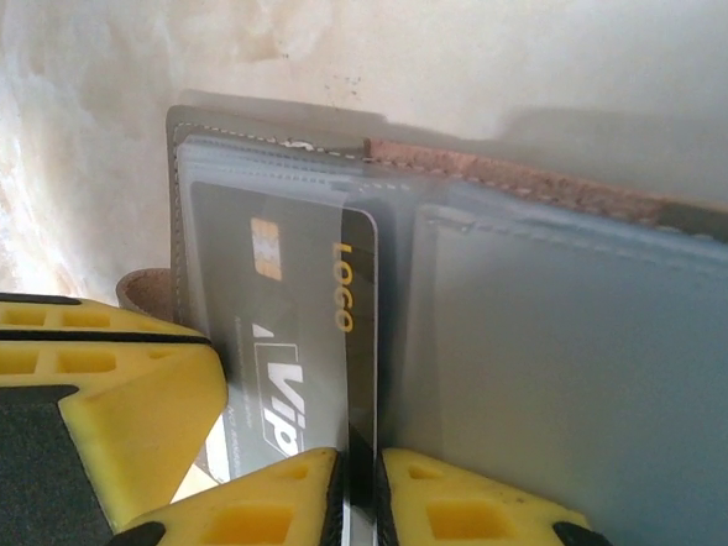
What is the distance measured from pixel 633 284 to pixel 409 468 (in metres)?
0.045

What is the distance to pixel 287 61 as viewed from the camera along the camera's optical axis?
90mm

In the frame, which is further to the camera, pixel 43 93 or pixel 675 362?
pixel 43 93

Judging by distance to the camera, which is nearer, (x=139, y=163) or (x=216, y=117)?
(x=216, y=117)

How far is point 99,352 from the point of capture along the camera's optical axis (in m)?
0.094

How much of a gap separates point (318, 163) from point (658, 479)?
7.1 cm

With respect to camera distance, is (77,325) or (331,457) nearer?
(331,457)

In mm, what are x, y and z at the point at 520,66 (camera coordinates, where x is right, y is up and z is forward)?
(21, 27, 65)

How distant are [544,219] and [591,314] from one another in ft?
0.047

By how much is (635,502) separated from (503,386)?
0.91 inches

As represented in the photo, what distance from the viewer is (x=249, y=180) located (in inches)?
3.84

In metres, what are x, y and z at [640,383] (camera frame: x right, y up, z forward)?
(0.036, -0.014, 0.063)

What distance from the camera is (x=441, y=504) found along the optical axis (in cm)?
6.9

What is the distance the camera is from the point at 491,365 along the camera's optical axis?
0.075 meters

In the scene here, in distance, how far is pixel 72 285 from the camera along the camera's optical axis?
0.601ft

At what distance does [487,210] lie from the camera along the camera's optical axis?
0.070m

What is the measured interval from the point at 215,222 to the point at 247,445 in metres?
0.057

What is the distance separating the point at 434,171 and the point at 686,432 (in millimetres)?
49

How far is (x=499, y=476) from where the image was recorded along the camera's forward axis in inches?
3.07

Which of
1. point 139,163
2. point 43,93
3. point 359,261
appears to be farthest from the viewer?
point 43,93

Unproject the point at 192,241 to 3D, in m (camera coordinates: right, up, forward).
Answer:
(-0.041, 0.008, 0.116)

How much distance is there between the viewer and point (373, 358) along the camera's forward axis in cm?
8.6

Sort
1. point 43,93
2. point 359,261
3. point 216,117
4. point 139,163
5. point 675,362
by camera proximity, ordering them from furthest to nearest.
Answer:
point 43,93
point 139,163
point 216,117
point 359,261
point 675,362
